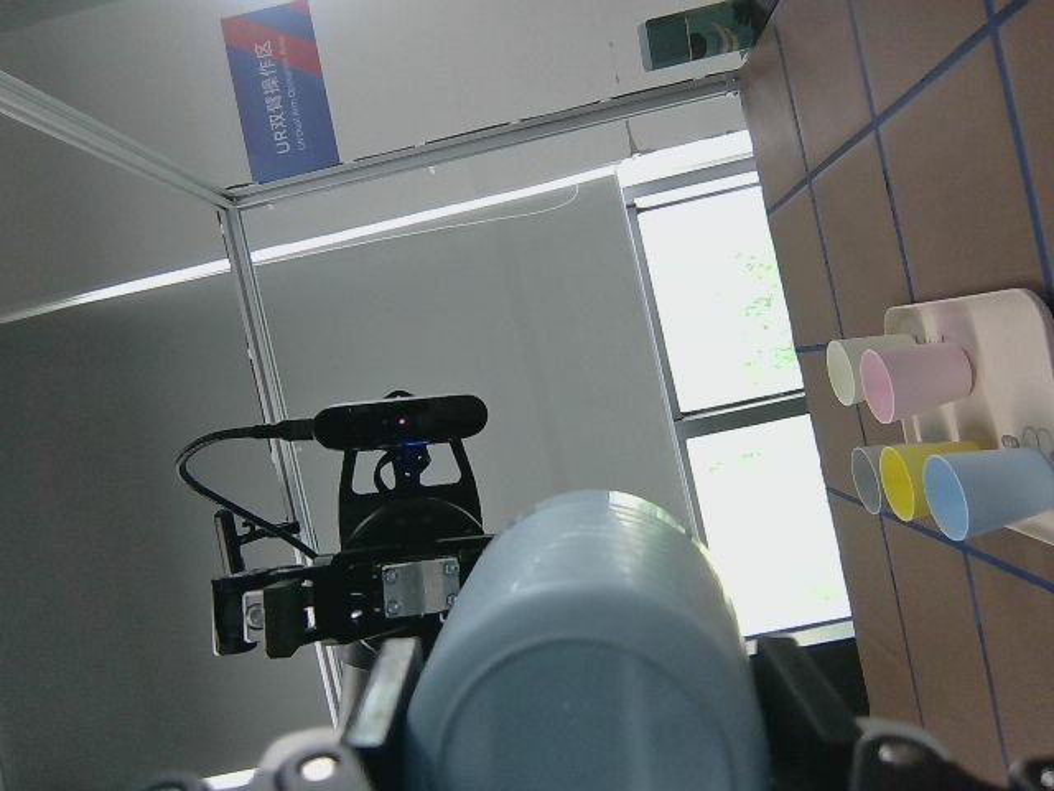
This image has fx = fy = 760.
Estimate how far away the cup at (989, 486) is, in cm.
64.2
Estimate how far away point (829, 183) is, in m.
1.004
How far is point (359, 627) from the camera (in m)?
0.293
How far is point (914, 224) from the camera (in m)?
0.794
